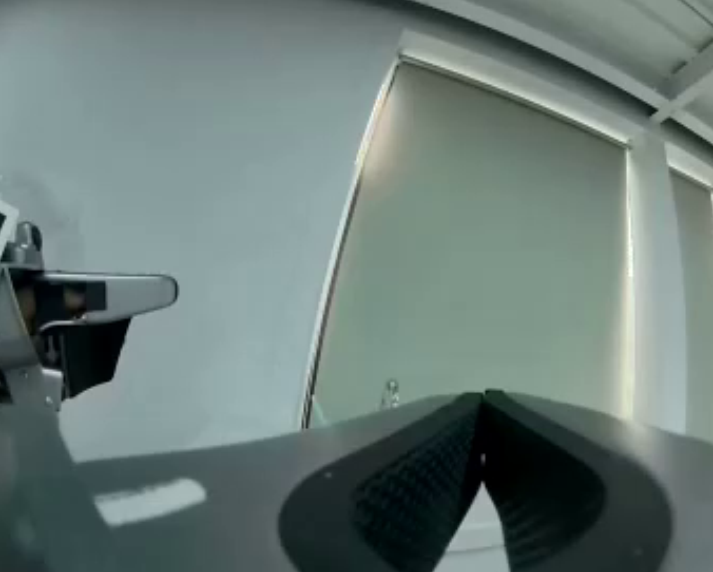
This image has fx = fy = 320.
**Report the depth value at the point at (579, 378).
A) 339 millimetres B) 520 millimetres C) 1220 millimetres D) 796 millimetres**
C) 1220 millimetres

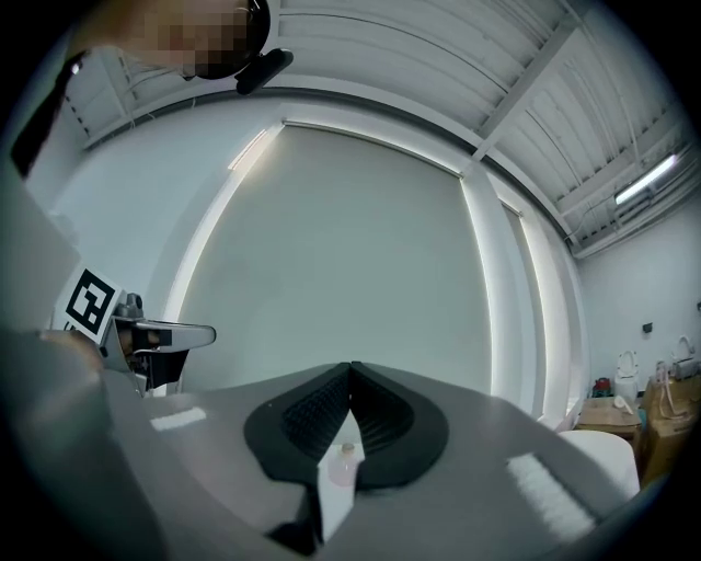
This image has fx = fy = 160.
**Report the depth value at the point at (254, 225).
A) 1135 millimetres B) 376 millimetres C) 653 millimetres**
C) 653 millimetres

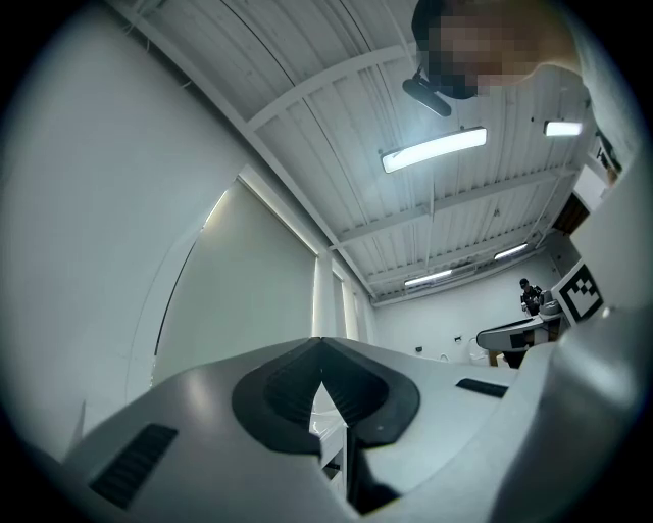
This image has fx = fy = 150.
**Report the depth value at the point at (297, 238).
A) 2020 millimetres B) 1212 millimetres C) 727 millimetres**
A) 2020 millimetres

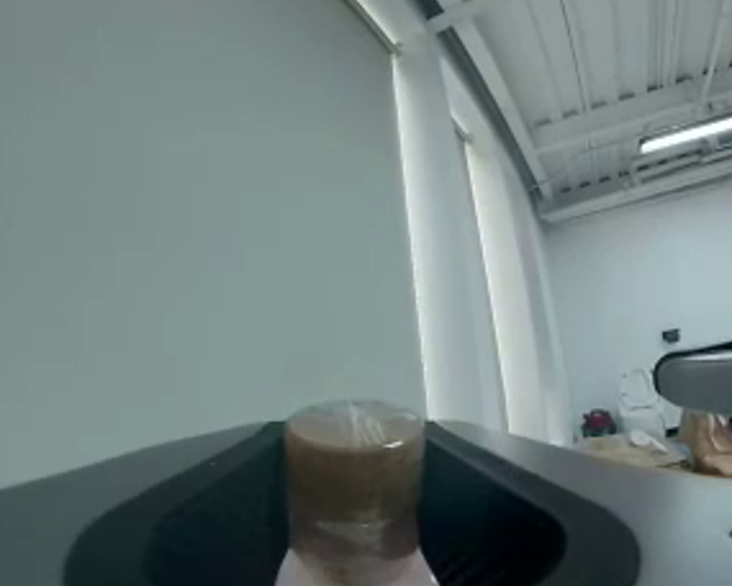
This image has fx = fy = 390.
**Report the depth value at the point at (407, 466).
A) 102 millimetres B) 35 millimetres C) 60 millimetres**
A) 102 millimetres

